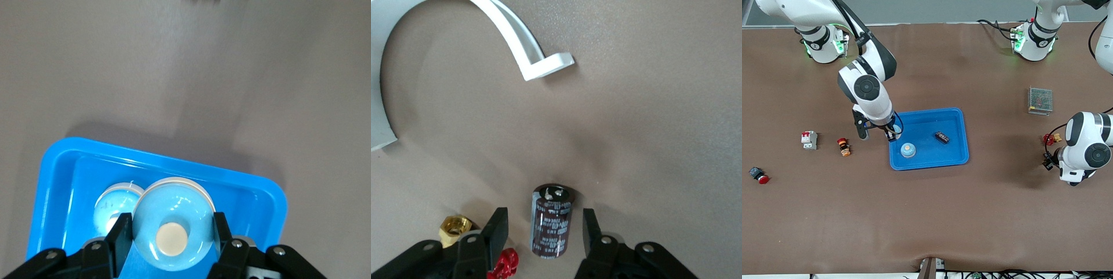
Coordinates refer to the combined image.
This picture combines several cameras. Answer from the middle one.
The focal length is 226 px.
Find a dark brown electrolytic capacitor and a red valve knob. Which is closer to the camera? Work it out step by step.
Dark brown electrolytic capacitor: pixel (552, 220), depth ≈ 15.1 cm
Red valve knob: pixel (503, 264), depth ≈ 17.7 cm
Depths: 15.1 < 17.7
Closer to the camera: dark brown electrolytic capacitor
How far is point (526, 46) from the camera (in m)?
0.129
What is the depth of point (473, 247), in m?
0.108
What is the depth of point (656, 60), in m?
0.133
